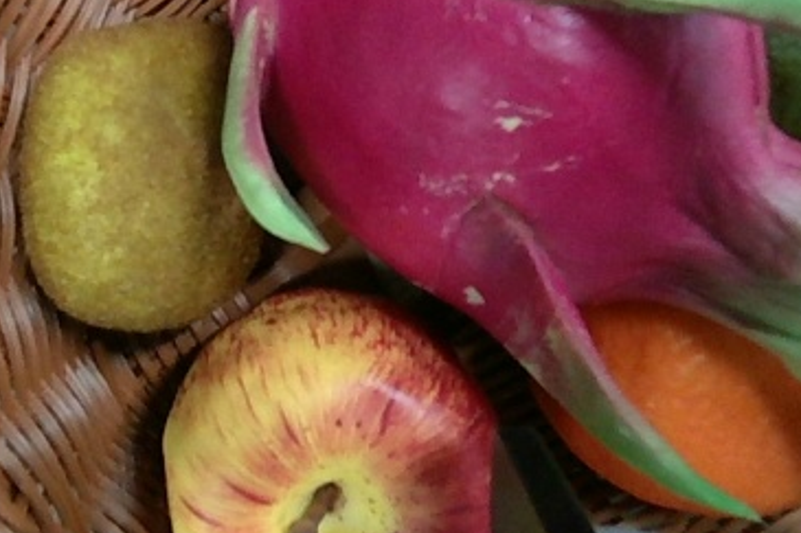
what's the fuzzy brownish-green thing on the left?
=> A kiwi.
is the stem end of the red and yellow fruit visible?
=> Yes, its stem end is visible near the bottom edge.
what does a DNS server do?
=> It translates domain names into IP addresses.
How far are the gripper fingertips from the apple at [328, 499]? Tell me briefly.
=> About 0.7 inches.
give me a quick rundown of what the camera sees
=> A close-up of fruit sitting in a brown woven basket. There's a fuzzy kiwi at the left, a red and yellow apple at the bottom, a big pink dragon fruit at the top and an orange citrus fruit at the lower right.
